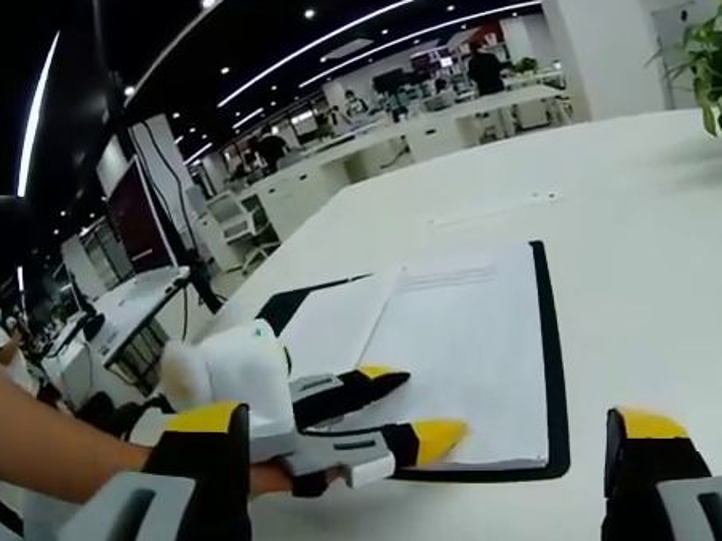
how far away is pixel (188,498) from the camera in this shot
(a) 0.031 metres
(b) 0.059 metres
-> b
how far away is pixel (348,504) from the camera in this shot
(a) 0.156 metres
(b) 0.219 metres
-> b
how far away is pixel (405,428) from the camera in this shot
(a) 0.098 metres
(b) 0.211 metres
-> b
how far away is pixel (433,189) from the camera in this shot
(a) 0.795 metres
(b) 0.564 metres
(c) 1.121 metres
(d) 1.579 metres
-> a
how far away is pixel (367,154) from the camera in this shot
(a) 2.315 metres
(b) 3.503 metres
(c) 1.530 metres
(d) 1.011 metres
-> b
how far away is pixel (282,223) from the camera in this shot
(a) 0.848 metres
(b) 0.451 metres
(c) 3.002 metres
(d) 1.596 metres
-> c
